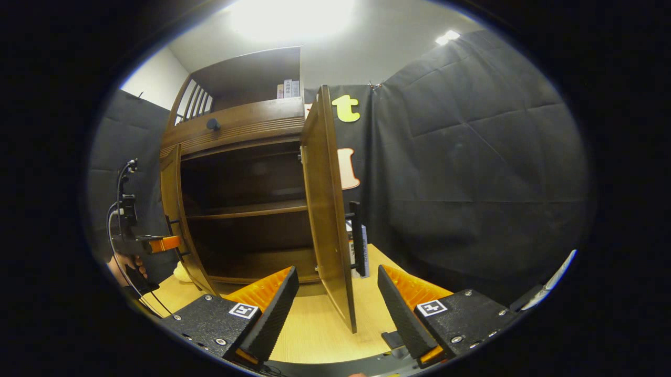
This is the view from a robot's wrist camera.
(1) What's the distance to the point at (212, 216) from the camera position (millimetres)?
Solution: 393 mm.
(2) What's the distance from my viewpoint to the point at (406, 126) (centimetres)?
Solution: 85.7 cm.
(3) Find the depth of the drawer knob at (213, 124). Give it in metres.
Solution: 0.373 m.
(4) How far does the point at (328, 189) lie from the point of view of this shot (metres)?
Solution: 0.227 m.
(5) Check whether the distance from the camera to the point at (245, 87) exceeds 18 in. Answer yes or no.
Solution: Yes.
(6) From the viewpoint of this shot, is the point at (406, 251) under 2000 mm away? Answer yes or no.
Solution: Yes.
